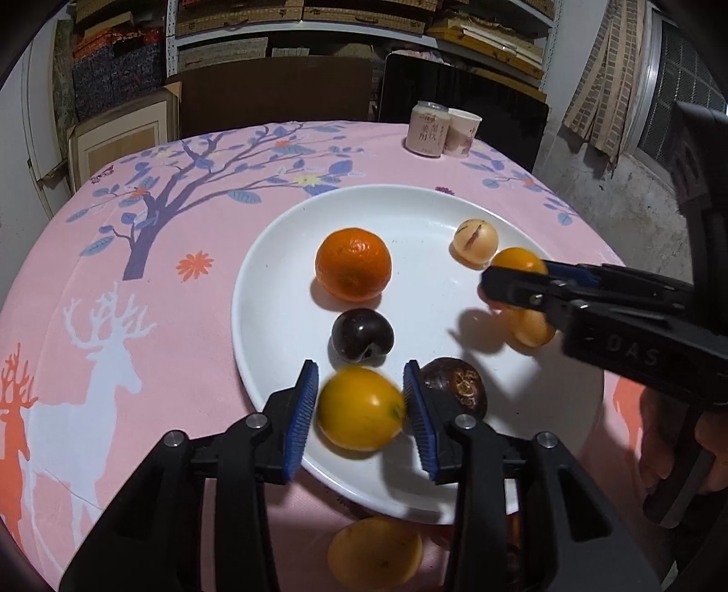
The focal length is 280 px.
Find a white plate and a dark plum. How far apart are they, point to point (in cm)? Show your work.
White plate: pixel (273, 283), depth ≈ 16.7 cm
Dark plum: pixel (362, 335), depth ≈ 13.8 cm
Difference across the image ≈ 6.1 cm
Depth difference = 16.7 − 13.8 = 2.9 cm
Distance = √(difference across the image² + depth difference²) = √(6.1² + 2.9²) = 6.8 cm
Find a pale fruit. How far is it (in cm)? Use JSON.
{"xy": [474, 240], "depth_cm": 20.9}
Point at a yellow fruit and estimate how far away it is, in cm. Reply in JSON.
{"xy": [360, 409], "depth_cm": 9.9}
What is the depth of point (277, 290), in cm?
16.7
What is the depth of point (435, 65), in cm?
85.8
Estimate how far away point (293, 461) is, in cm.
6.7
